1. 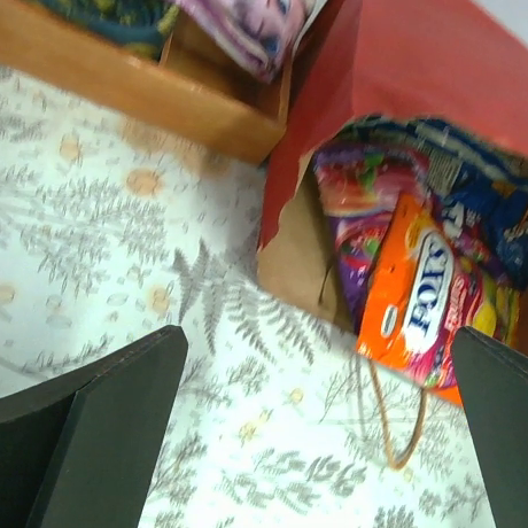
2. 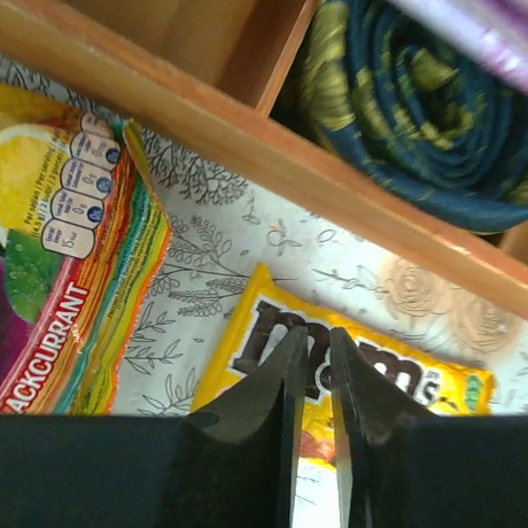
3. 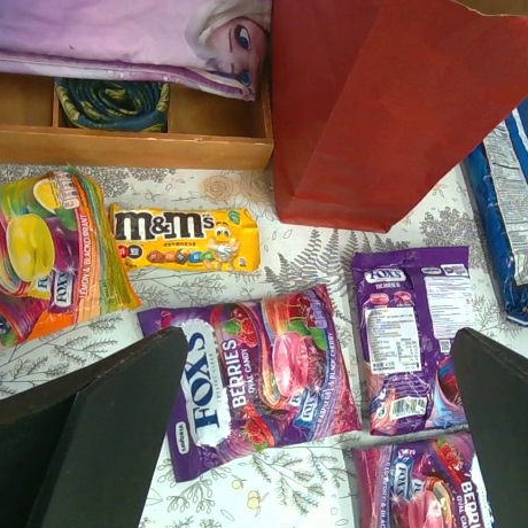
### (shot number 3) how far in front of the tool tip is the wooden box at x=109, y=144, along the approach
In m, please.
Looks like 0.239 m.

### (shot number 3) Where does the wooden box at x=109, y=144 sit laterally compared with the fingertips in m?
0.176 m to the left to line up with the wooden box at x=109, y=144.

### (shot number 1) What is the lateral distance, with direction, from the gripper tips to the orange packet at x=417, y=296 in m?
Looks like 0.071 m to the right.

